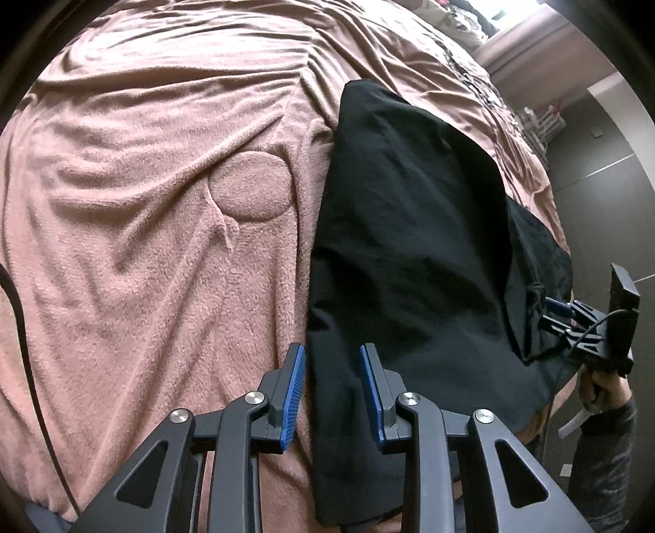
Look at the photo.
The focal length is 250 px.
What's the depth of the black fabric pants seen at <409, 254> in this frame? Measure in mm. It's about 144 mm away.
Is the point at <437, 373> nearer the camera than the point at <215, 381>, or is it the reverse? The point at <215, 381> is the nearer one.
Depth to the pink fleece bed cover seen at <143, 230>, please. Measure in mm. 102 mm or so.
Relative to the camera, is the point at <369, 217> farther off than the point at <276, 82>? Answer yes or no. no
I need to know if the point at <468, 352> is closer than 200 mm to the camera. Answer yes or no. yes
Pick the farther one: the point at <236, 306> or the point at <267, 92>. The point at <267, 92> is further.
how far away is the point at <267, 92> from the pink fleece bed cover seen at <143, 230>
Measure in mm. About 155 mm apart.
